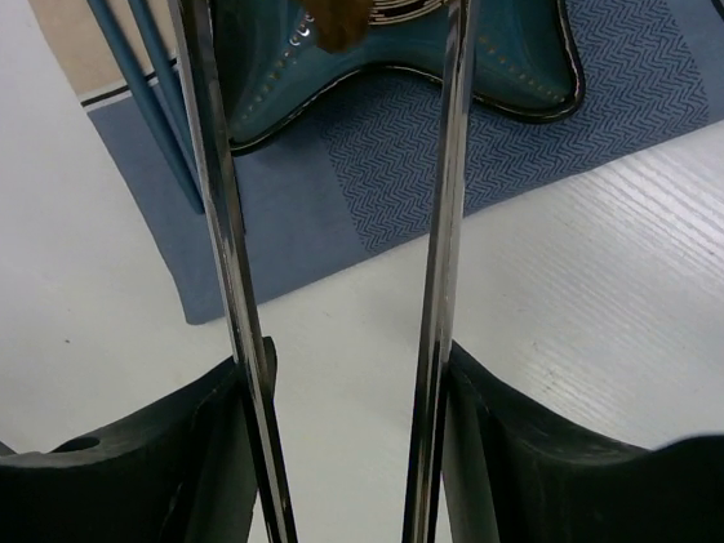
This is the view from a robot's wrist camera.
<question>Can you tell how far the point at (479,324) is from the camera? No need to be exact. Tell me briefly.</question>
<answer>Looks like 24 cm.</answer>
<question>What's the camera depth reading for the bread at (349,4)? No need to be exact. Tell me briefly.</question>
<answer>Looks like 20 cm.</answer>
<question>What depth would a depth sensor at the camera report for the point at (453,133)? No need to be exact. Tell me briefly.</question>
<answer>It's about 21 cm away.</answer>
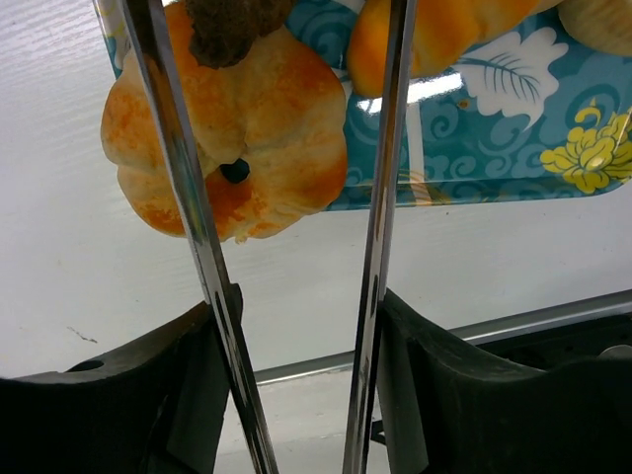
<question>Can you tell how far the bread at (229,25) is from the camera? No need to be exact. Tell me briefly.</question>
<answer>Looks like 12 cm.</answer>
<question>What's the camera depth reading for the point at (452,164)? No need to be exact. Tell me briefly.</question>
<answer>Looks like 22 cm.</answer>
<question>What depth would a depth sensor at the camera report for the point at (135,290)? No need to be exact. Tell me briefly.</question>
<answer>It's about 26 cm away.</answer>
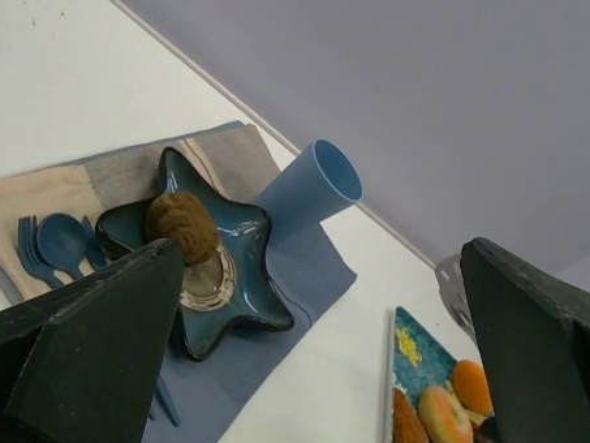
<question>Can you tell how far the plate at (241,292) is from the camera? No need to be exact. Tell me briefly.</question>
<answer>Looks like 53 cm.</answer>
<question>What's the camera depth reading for the point at (380,377)? No need to be exact. Tell me briefly.</question>
<answer>Looks like 66 cm.</answer>
<question>What depth would a depth sensor at the camera report for the point at (336,218)? No need to be exact. Tell me briefly.</question>
<answer>It's about 80 cm away.</answer>
